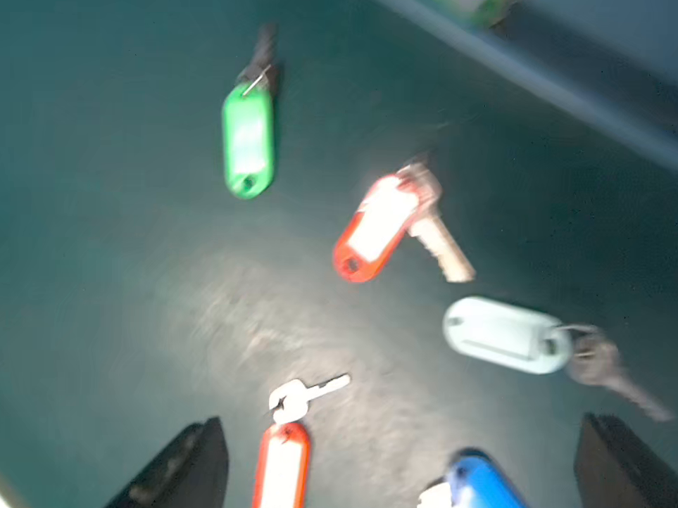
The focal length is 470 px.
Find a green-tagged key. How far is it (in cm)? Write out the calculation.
Pixel: (249, 110)
Opposite edges: (222, 111), (273, 112)
Size in the image = sqrt((273 - 222)**2 + (112 - 111)**2) = 51 px
True size ~ 2.5 cm
Distance from the camera = focal length * true size / size in the image = 470 * 2.5 / 51 = 23.0 cm
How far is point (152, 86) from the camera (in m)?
0.241
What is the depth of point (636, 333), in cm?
19.2
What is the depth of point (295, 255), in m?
0.220
